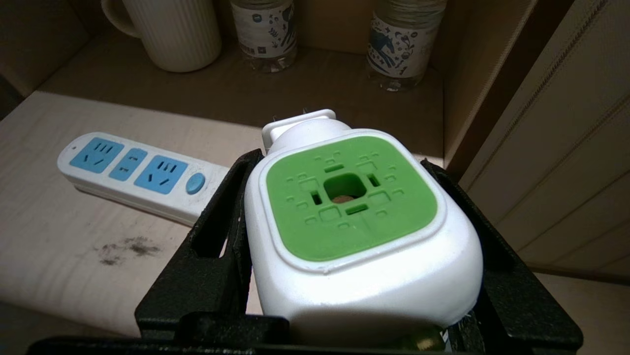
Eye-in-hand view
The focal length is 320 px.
- How far does pixel (445, 148) sit from pixel (471, 87), in m? Number only.
= 0.068
- From where the camera is, is pixel (473, 75) the more distant one compared to pixel (100, 22)? Write 1 for yes and 0 for no.
= 0
- Which is nearer in depth, pixel (182, 116) or pixel (471, 87)?
= pixel (471, 87)
